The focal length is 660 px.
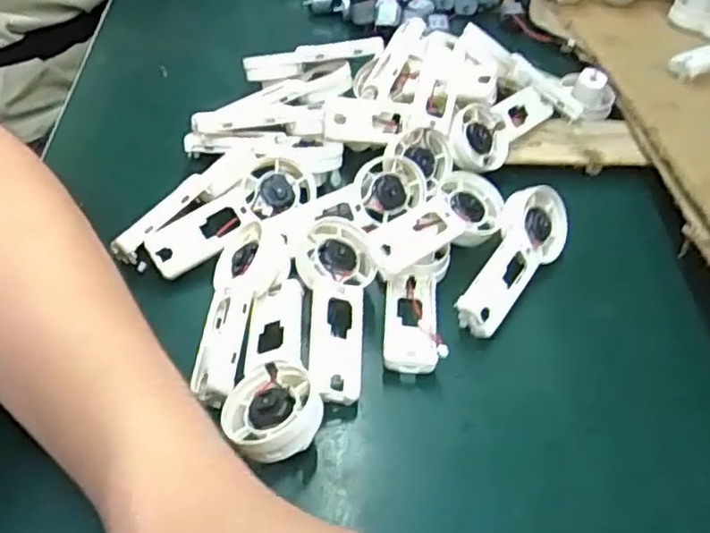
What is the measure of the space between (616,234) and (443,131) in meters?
0.116

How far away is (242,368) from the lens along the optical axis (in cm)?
28.0

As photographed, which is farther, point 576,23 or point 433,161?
point 576,23

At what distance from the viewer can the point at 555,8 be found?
55.0cm

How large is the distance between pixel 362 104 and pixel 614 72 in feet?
0.656

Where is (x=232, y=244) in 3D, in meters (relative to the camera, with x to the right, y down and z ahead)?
(-0.062, -0.011, 0.333)

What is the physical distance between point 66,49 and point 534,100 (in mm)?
491

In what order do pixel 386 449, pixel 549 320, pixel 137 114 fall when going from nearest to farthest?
pixel 386 449 → pixel 549 320 → pixel 137 114

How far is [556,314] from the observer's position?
338 mm

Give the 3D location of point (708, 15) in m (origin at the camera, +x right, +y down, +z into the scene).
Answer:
(0.272, -0.193, 0.509)

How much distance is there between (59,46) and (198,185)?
0.424 meters

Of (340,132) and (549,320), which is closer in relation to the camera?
(549,320)

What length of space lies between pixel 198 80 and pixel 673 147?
0.322 metres

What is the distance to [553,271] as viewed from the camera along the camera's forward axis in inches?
13.85

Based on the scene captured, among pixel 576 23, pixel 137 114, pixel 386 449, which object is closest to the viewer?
pixel 386 449

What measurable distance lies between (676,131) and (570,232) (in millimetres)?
110

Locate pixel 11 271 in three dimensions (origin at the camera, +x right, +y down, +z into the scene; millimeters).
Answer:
(-124, 2, 240)

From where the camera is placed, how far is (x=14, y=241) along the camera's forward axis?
0.247 meters

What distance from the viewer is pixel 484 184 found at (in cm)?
36.5

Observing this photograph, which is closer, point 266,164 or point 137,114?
point 266,164

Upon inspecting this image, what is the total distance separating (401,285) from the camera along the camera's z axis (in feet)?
1.105

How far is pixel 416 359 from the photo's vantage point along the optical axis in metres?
0.296

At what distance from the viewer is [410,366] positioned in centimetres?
29.9
